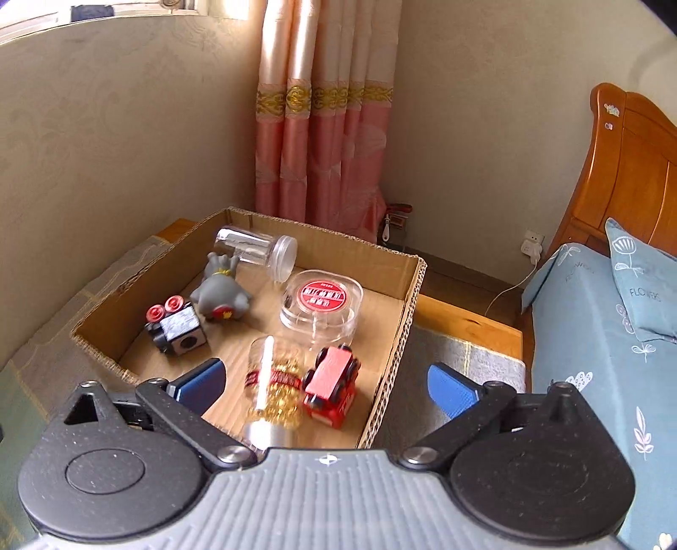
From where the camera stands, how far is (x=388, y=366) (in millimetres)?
221

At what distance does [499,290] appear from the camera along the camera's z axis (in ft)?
4.145

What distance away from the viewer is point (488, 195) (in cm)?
107.9

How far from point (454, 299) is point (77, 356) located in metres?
1.251

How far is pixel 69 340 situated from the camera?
0.908ft

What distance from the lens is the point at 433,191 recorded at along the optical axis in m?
1.163

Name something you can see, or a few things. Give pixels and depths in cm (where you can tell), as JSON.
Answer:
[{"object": "red toy train", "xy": [332, 385], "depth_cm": 21.5}, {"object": "clear jar", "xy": [256, 250]}, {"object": "cardboard box", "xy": [402, 339], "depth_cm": 24.0}, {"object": "red label", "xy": [322, 307], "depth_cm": 28.7}]

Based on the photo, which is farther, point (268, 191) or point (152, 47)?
point (268, 191)

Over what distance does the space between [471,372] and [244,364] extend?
23.5 cm

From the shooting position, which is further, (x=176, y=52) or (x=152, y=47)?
(x=176, y=52)

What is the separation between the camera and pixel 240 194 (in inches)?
26.74

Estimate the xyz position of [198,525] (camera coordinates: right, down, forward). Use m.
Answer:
(-0.020, 0.037, 0.036)

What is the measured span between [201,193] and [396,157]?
0.846m

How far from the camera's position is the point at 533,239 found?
3.554 feet

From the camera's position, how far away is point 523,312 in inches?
40.34

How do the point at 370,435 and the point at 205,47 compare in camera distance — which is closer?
the point at 370,435

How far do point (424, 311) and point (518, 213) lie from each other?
3.261 ft

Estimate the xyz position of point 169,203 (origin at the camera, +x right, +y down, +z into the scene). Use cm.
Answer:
(-27.7, -15.2, 48.4)
